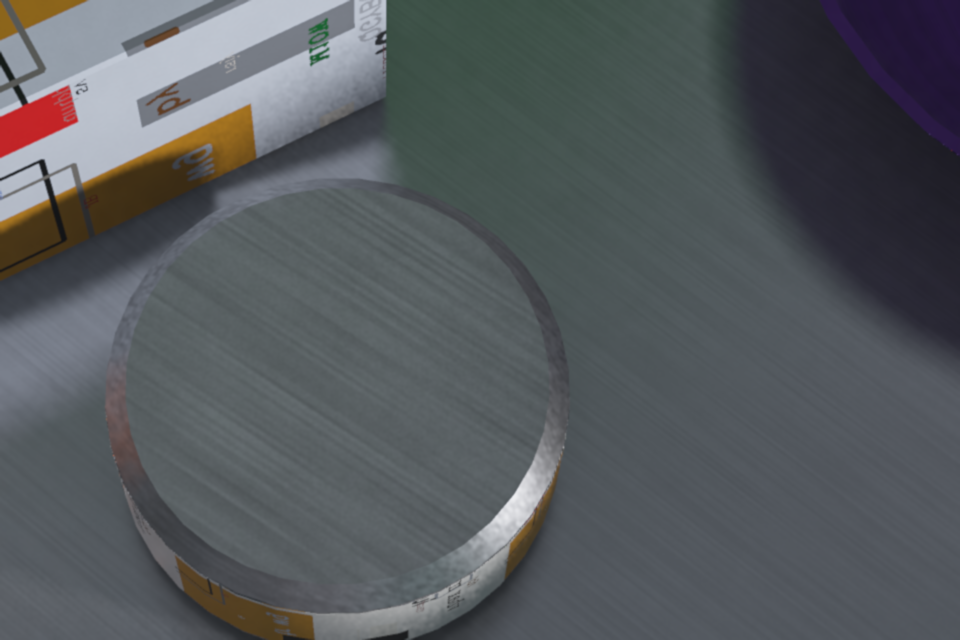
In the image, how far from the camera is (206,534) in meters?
0.439

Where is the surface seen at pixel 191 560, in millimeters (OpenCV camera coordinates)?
(-51, 43, 441)

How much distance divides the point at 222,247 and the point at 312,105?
0.050m

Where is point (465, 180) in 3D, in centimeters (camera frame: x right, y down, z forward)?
(-0.3, -2.8, 50.6)

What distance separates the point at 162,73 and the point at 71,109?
0.060 ft

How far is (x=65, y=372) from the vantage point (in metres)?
0.487

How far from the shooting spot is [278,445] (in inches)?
17.56

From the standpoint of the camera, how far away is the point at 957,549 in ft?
1.575

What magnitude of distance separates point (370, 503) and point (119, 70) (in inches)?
3.52

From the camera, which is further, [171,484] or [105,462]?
[105,462]

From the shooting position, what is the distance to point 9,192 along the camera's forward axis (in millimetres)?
463

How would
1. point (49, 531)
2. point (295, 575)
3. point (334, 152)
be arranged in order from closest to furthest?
point (295, 575)
point (49, 531)
point (334, 152)

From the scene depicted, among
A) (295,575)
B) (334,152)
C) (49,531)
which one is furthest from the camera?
(334,152)

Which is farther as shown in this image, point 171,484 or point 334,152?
point 334,152

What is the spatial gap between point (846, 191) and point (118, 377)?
0.512 feet

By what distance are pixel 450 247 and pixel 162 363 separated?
0.057m

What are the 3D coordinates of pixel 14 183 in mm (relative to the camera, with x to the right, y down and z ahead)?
(-86, -25, 461)

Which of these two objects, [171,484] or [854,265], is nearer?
[171,484]

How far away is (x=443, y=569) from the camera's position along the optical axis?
440mm

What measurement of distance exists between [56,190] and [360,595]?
10.0 centimetres

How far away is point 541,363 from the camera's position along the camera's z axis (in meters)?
0.454

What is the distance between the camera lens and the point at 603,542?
18.82 inches

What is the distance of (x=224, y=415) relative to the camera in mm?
448
